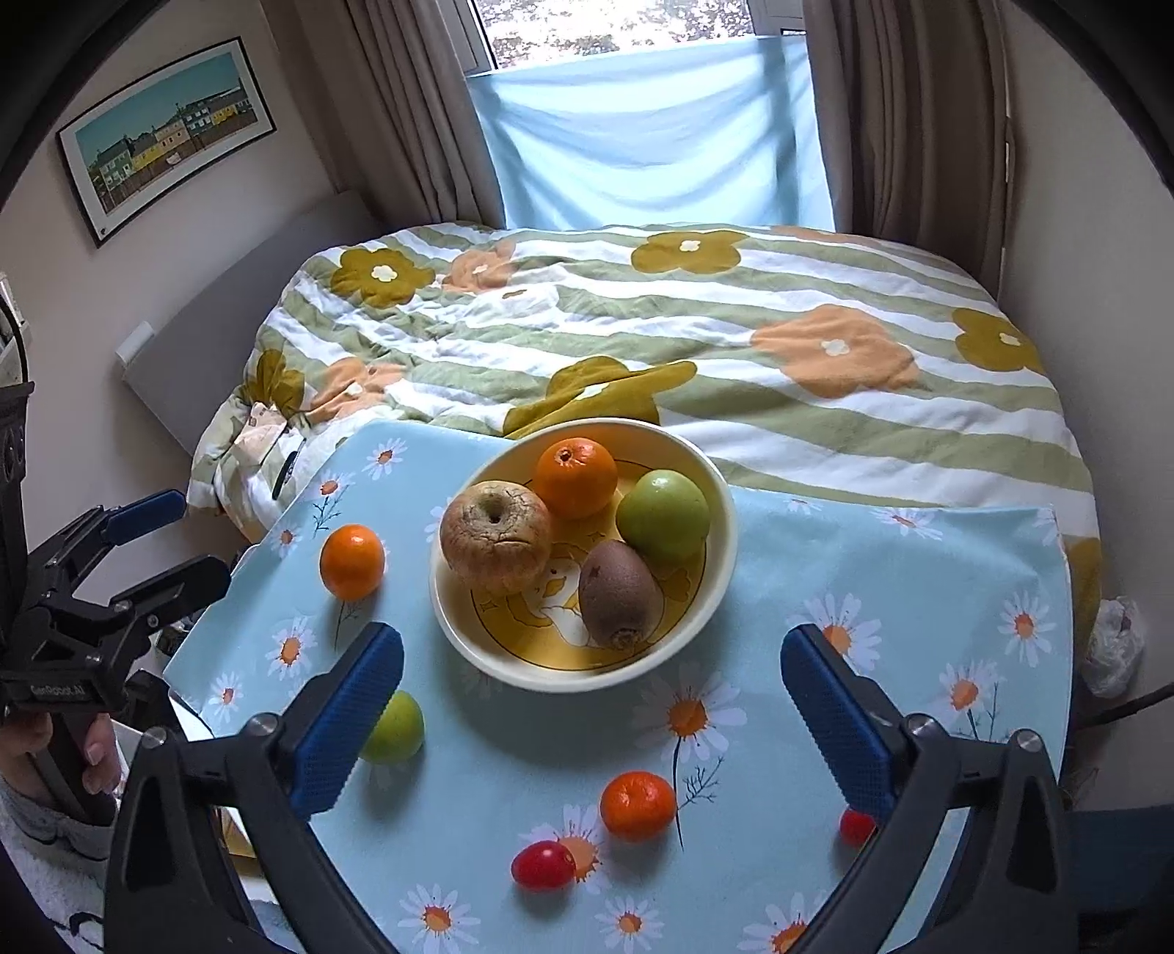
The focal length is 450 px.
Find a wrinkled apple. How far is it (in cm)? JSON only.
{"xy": [496, 536], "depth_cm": 25.3}
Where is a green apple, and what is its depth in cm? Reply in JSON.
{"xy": [665, 514], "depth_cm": 25.4}
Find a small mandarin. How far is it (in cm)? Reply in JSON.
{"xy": [637, 804], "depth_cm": 18.0}
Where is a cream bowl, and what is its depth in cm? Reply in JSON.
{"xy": [514, 668], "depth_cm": 24.5}
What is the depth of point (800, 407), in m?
0.578
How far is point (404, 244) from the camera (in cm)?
120.5
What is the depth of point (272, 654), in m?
0.316
